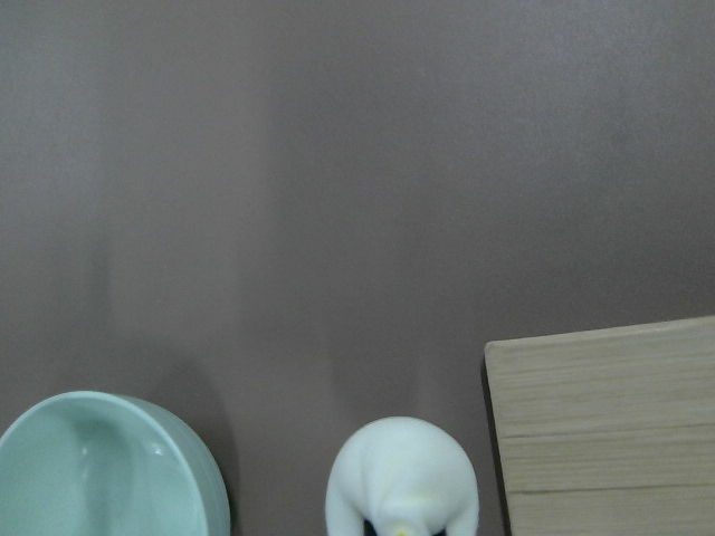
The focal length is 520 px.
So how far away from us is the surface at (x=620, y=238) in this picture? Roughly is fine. 24 centimetres from the camera.
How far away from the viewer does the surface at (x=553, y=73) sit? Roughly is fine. I'd estimate 26 centimetres.
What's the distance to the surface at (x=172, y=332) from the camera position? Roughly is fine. Approximately 30 centimetres.
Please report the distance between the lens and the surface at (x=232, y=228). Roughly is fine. It's 30 centimetres away.
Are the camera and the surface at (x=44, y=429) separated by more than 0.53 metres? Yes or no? no
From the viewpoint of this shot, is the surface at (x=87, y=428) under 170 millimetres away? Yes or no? no
